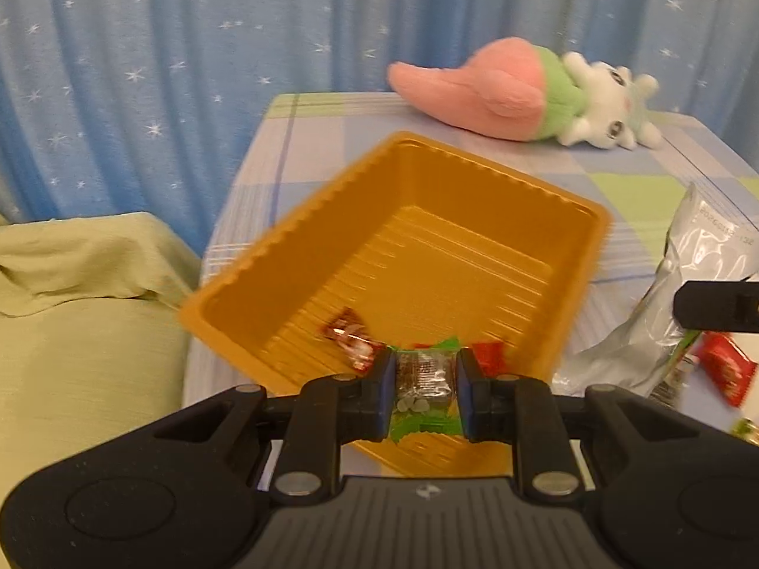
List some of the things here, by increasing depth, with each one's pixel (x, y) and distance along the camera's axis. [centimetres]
red candy wrapper: [489, 356], 27.8 cm
red candy wrapper: [731, 370], 28.1 cm
red candy wrapper: [347, 329], 30.2 cm
orange plastic tray: [427, 240], 39.8 cm
plush toy: [513, 88], 46.4 cm

